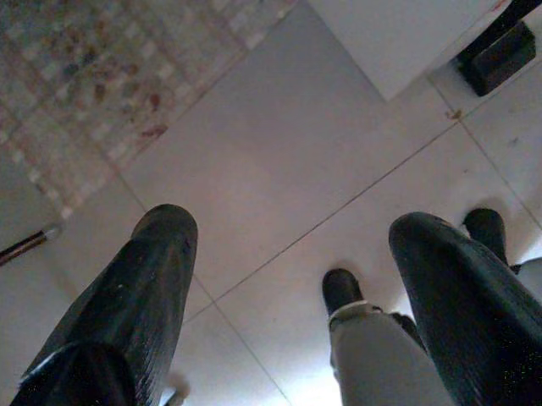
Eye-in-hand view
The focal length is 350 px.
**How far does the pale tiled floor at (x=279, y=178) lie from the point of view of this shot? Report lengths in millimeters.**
641mm, roughly.

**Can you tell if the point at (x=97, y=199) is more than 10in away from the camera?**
yes

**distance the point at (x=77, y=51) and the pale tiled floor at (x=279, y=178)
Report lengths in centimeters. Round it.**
Just about 46cm.

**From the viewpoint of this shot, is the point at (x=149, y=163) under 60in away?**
yes

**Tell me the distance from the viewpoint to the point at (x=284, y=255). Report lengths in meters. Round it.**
Its depth is about 0.64m.

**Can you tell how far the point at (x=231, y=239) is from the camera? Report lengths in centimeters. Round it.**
Roughly 65cm from the viewpoint.

